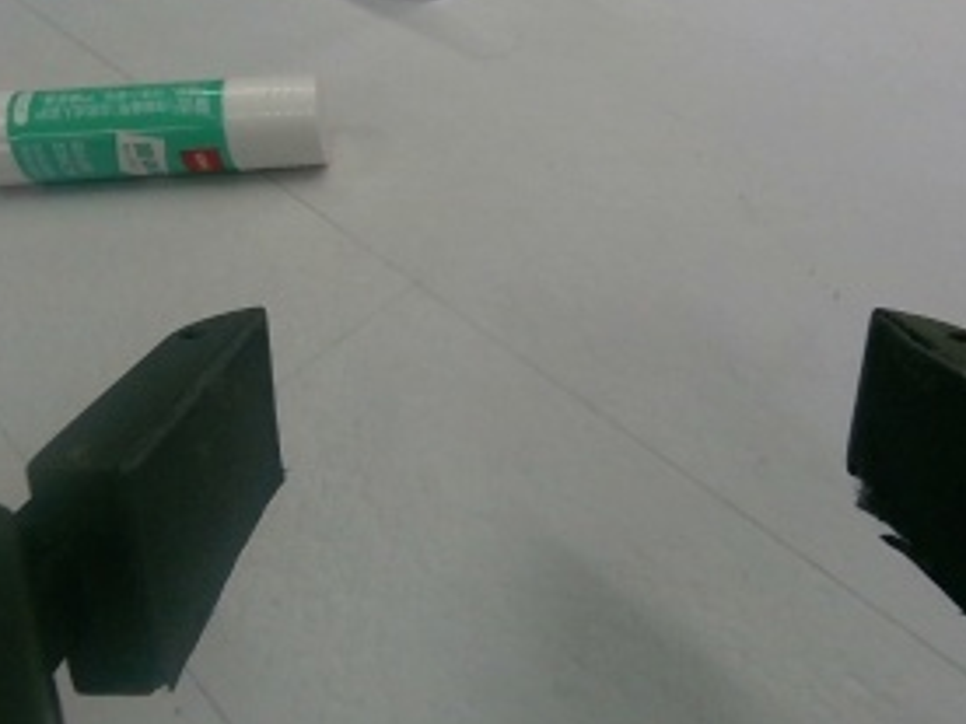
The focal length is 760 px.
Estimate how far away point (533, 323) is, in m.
0.190
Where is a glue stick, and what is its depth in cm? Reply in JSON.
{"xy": [124, 131], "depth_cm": 20.6}
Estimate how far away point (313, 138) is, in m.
0.215
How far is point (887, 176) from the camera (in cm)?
23.0
